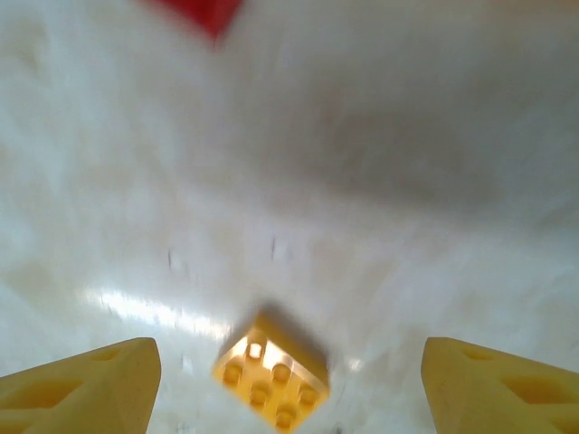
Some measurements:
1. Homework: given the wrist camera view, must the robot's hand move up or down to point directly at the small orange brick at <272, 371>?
To aim directly at the small orange brick at <272, 371>, the end effector must shift, in its own camera frame, down.
